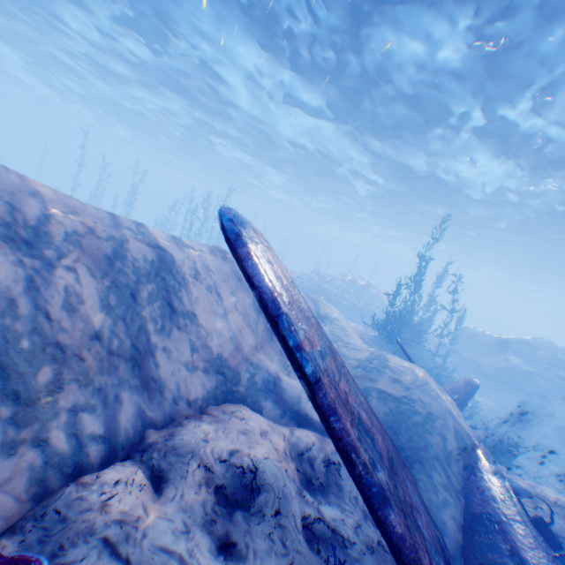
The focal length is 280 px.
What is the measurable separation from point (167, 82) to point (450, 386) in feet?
85.2

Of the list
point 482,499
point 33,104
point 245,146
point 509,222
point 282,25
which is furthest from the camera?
point 33,104

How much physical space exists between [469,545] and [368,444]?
10.2ft

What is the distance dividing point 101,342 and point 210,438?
186 centimetres

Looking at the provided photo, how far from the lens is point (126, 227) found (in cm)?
489

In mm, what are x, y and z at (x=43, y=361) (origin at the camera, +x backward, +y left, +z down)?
(-3047, 2576, 852)

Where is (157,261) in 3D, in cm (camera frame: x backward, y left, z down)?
(-487, 215, -36)

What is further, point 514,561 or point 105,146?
point 105,146

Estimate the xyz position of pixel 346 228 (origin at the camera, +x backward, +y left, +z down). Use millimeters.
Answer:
(-51375, -11640, -9874)

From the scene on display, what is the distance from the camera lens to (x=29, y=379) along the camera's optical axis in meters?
2.89

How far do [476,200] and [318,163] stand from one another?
1302cm

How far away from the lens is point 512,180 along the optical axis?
16828mm

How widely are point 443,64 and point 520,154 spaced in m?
7.10

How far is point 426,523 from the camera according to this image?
3.97 m

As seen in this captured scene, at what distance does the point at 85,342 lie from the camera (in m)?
3.45

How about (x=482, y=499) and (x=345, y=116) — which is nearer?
(x=482, y=499)

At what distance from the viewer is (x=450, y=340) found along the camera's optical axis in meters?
17.2

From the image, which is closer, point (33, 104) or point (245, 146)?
point (245, 146)

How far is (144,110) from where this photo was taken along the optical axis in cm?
2912

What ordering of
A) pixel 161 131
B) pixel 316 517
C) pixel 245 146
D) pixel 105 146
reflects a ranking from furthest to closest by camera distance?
pixel 105 146, pixel 161 131, pixel 245 146, pixel 316 517

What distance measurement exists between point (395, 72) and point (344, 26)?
9.60 ft

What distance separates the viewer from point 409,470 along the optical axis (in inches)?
196

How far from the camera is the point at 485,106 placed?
12.1 m
